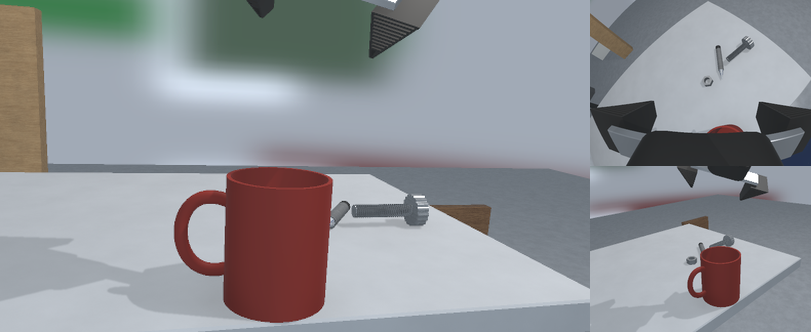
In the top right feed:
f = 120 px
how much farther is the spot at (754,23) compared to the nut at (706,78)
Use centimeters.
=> about 86.6 centimetres
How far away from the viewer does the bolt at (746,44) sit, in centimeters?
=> about 30.3 centimetres
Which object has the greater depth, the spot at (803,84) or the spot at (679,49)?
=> the spot at (679,49)
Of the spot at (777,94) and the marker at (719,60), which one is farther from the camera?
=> the marker at (719,60)
